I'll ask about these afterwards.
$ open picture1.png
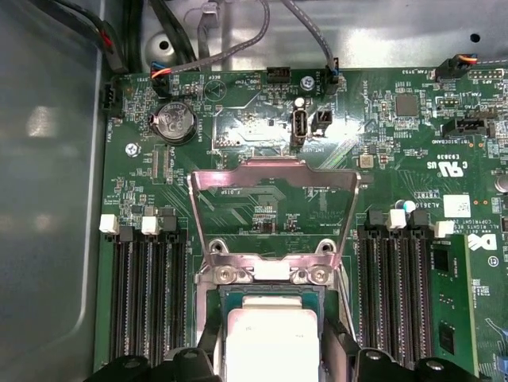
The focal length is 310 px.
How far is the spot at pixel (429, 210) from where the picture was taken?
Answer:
I'd say 15.9 cm.
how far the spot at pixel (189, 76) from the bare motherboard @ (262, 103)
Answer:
Looks like 4.4 cm.
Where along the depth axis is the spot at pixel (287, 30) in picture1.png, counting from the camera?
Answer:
Estimated at 18.9 cm.
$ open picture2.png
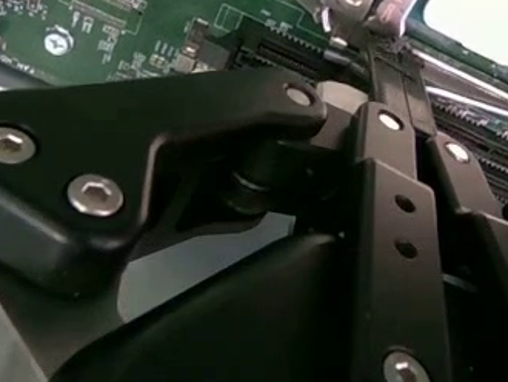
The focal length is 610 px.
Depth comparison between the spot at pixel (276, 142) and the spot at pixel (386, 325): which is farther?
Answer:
The spot at pixel (276, 142) is the more distant one.
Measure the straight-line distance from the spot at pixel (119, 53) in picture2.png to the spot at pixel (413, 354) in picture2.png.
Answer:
12.9 cm or so.
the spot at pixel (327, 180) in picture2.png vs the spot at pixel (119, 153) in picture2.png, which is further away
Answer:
It's the spot at pixel (327, 180) in picture2.png.
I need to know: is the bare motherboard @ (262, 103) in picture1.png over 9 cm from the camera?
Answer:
yes
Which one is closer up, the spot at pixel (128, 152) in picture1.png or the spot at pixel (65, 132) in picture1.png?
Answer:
The nearer one is the spot at pixel (65, 132) in picture1.png.
